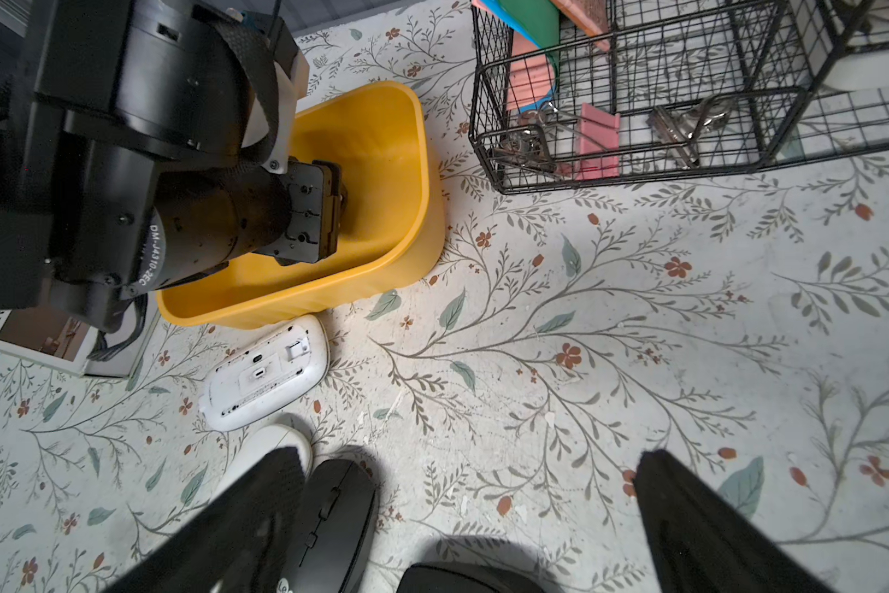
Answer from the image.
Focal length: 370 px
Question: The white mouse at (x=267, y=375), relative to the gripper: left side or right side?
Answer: left

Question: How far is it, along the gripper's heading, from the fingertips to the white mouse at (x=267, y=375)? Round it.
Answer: 6 inches

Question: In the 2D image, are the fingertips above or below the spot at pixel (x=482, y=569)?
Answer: above

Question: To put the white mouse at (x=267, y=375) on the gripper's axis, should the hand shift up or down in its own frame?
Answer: down

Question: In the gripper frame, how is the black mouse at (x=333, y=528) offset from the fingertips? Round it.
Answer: left by 3 inches, down by 6 inches, forward by 3 inches

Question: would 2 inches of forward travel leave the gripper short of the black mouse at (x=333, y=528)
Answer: yes

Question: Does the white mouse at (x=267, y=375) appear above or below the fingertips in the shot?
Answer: above

